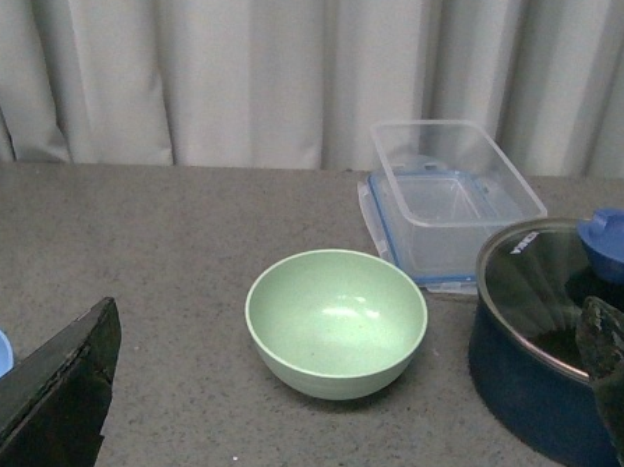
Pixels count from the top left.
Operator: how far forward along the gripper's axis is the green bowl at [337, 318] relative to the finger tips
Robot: 26.8 cm
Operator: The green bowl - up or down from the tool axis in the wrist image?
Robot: Down
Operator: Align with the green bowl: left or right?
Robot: Right
